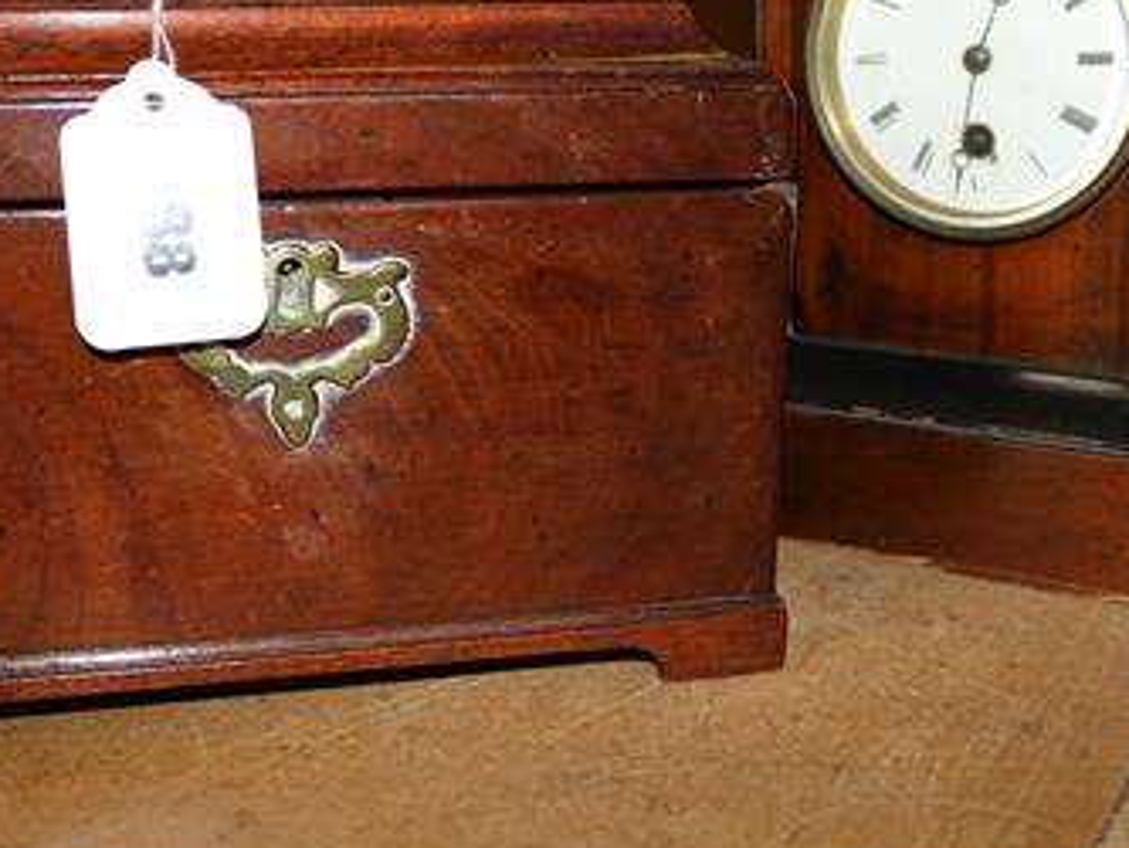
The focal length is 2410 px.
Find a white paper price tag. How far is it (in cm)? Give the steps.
Pixel: (161, 215)
Endpoints: (150, 62), (174, 344)
Size in pixels = √((174 - 150)² + (344 - 62)²) = 283 px
Real size ≈ 6.0 cm
Depth = focal length × real size / size in pixels = 2410 × 6.0 / 283 = 51.1 cm
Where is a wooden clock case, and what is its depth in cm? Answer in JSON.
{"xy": [1117, 296], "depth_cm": 62.2}
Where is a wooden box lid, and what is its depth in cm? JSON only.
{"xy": [252, 55], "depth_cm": 53.3}
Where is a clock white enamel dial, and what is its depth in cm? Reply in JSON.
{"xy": [981, 59], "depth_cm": 63.4}
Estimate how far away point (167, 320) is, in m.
0.517
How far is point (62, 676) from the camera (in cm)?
54.0
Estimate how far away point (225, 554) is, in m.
0.544
